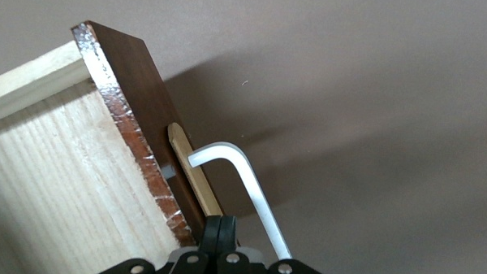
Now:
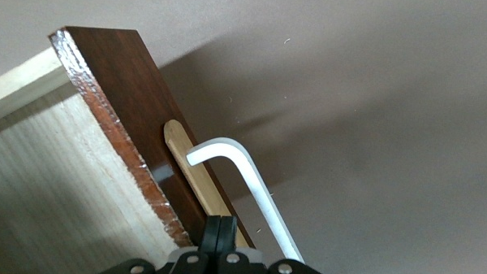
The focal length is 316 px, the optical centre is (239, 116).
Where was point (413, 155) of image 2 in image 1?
[361, 194]
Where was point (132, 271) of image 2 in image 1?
on the gripper
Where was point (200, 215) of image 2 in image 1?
on the gripper
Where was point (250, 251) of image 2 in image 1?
on the gripper
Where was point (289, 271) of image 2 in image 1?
on the gripper
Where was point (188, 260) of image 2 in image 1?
on the gripper
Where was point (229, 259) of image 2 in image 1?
on the gripper
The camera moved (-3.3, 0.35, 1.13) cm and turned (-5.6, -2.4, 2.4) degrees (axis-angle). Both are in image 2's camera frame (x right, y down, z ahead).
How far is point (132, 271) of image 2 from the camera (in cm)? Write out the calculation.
In image 1: it moves with the camera, so can't triangulate
Depth ≈ 10.7 cm
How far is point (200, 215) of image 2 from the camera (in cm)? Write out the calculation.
In image 1: it moves with the camera, so can't triangulate
Depth ≈ 16.5 cm
